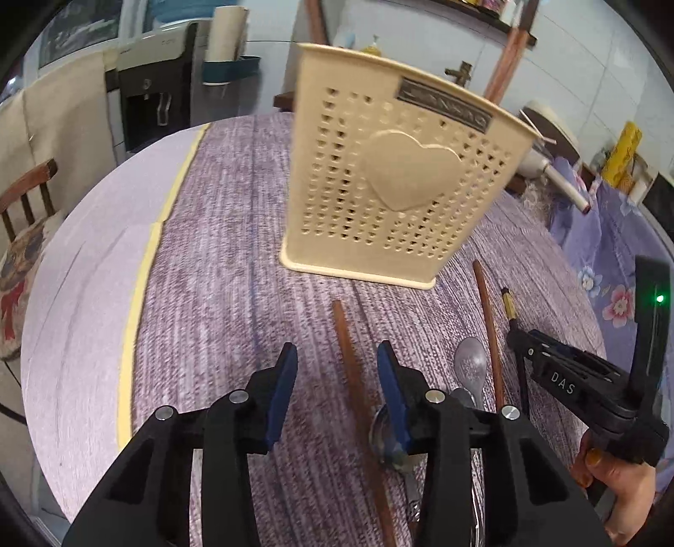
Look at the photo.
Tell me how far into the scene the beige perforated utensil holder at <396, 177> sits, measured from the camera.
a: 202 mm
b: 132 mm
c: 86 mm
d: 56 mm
b

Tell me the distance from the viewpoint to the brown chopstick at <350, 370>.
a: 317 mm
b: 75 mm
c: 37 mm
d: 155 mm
d

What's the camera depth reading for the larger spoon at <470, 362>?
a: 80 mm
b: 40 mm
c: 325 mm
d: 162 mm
d

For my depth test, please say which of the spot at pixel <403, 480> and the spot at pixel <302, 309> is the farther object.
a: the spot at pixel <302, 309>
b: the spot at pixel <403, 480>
a

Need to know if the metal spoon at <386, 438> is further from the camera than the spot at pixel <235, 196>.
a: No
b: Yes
a

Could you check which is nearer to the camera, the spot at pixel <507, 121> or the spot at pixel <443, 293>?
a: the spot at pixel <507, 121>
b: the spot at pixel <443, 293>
a

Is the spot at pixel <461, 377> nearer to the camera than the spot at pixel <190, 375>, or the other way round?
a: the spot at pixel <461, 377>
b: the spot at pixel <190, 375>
b

